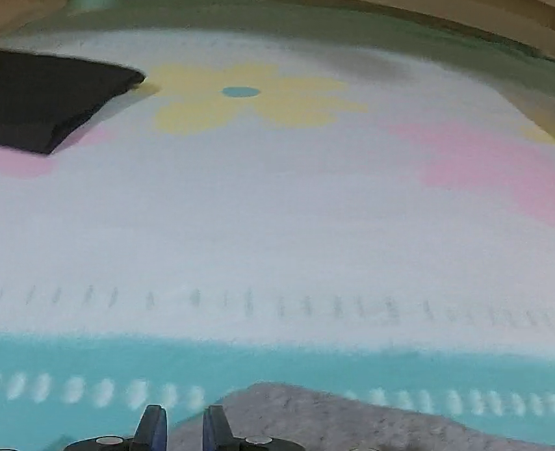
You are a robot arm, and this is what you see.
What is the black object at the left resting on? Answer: On the flowered bedspread
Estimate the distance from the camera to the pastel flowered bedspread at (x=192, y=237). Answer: 38.7 centimeters
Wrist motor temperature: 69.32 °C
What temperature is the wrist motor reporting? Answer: 69.32 °C
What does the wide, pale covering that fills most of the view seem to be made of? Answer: It seems to be made of soft fabric.
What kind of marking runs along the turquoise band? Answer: A row of whitish oval dots runs along it.
